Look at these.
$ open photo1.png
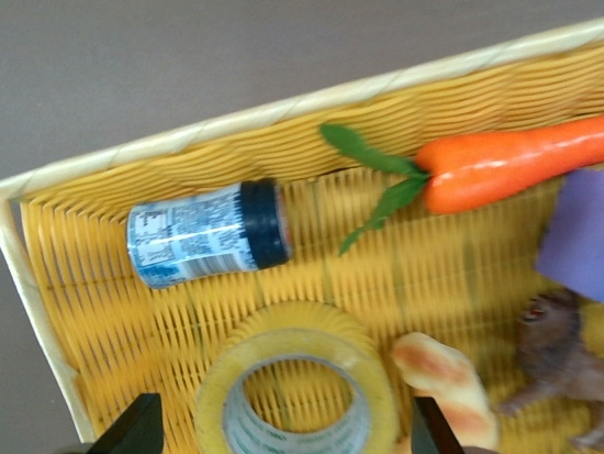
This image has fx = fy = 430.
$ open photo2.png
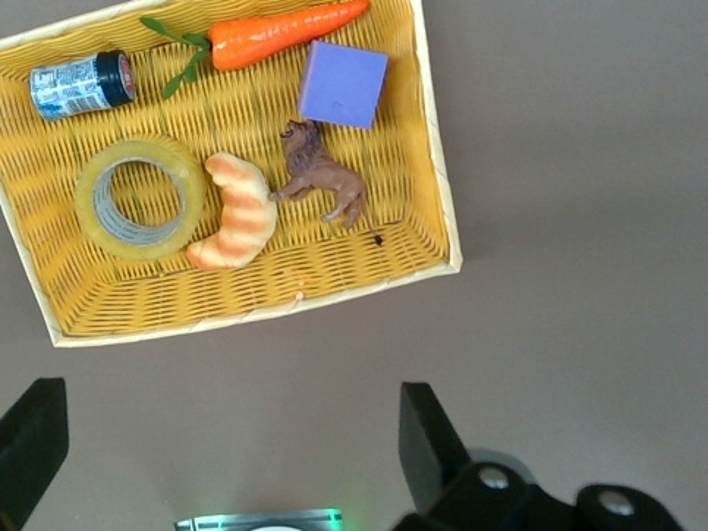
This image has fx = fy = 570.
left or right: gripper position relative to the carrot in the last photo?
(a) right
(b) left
(a)

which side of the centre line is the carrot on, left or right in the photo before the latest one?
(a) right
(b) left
(a)

